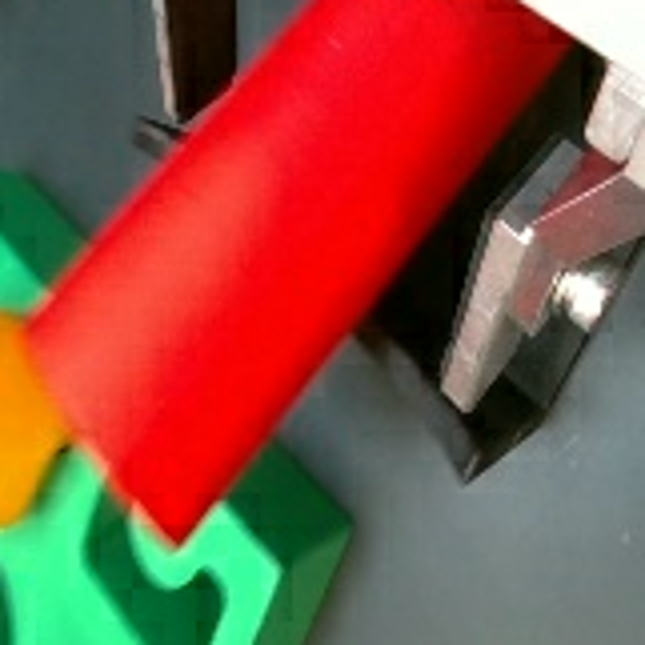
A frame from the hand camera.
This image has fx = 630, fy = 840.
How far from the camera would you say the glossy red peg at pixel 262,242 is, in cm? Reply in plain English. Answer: Along the camera's viewing axis, the glossy red peg at pixel 262,242 is 12.2cm out.
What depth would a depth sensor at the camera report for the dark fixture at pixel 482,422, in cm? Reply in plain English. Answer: The depth of the dark fixture at pixel 482,422 is 15.1cm.
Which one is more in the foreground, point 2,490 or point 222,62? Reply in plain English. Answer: The nearer to the camera, of point 2,490 and point 222,62, is point 222,62.
